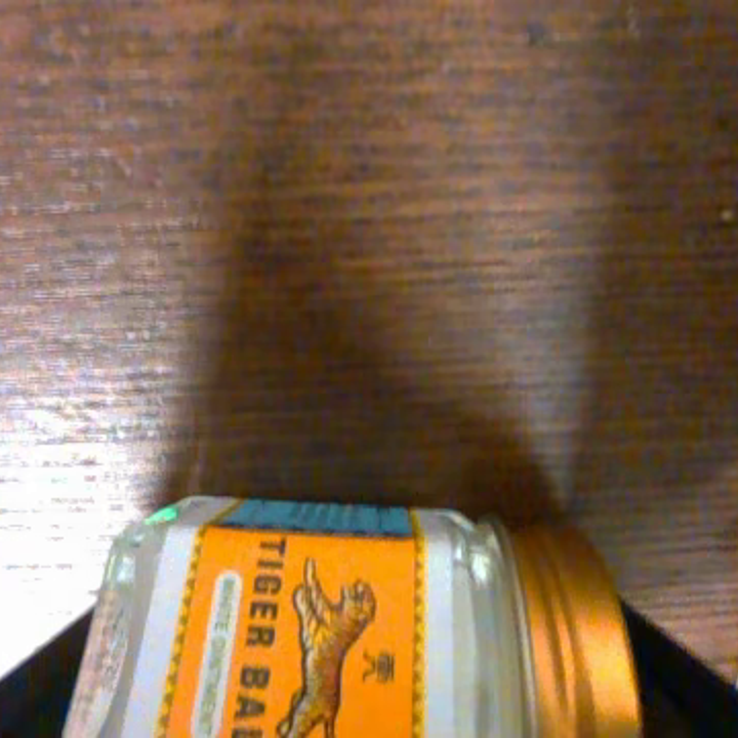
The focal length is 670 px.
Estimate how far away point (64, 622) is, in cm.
10.3
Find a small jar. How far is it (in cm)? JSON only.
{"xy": [306, 618], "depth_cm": 6.5}
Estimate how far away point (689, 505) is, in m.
0.091
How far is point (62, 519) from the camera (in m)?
0.094
